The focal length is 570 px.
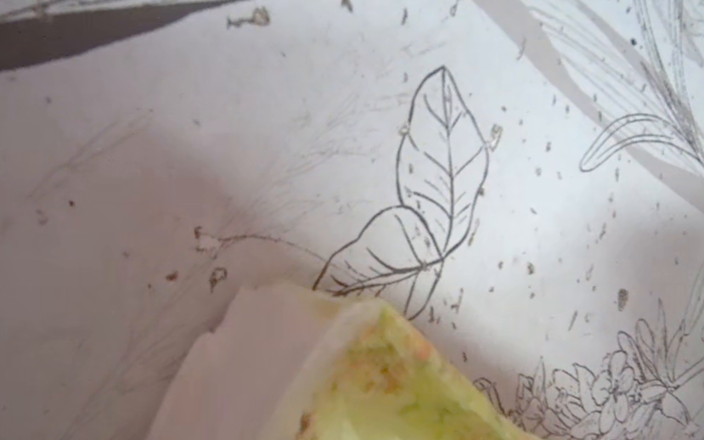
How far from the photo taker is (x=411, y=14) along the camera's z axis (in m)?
0.130

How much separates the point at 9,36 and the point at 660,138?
17.7 centimetres

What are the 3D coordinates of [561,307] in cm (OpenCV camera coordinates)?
(5.7, 2.3, 16.1)

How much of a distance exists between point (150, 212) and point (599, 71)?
13.1 centimetres

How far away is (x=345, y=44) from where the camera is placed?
121mm

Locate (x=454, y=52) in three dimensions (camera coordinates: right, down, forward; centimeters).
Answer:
(2.3, -3.7, 13.8)

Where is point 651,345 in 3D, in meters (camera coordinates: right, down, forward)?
(0.093, 0.037, 0.185)

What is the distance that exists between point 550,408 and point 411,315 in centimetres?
5.7

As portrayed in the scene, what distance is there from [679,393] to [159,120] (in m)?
0.185

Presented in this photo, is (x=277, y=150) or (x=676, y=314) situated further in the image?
(x=676, y=314)

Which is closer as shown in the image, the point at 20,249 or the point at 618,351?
the point at 20,249

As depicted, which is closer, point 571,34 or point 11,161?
point 11,161

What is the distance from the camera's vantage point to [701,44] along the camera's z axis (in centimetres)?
19.5

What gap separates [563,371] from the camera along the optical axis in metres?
0.163

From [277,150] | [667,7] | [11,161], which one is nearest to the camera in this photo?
[11,161]

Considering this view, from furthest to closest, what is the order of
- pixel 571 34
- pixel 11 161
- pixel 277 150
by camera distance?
pixel 571 34, pixel 277 150, pixel 11 161

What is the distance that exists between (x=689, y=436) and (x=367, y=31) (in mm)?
171

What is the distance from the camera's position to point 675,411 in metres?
0.194

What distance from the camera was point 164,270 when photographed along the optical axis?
10.1cm

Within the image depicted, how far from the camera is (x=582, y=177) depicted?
0.165m

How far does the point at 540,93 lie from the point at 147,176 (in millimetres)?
104

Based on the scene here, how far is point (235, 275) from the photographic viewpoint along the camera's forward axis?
0.109m

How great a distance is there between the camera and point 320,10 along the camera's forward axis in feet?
0.386
